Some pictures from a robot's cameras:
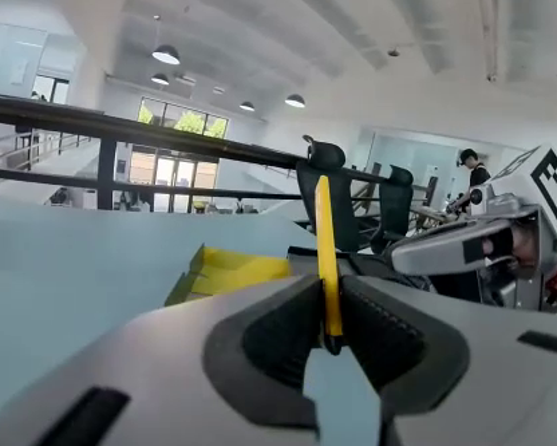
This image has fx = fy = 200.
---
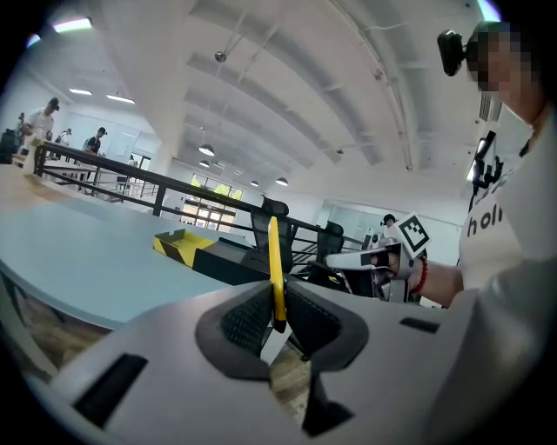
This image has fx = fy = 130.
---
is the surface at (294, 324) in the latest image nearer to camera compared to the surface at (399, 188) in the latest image Yes
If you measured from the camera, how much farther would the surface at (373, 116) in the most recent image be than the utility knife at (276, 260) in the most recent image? About 1.95 metres
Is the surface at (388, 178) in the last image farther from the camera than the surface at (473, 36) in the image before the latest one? Yes
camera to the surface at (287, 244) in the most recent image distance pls About 1.24 metres
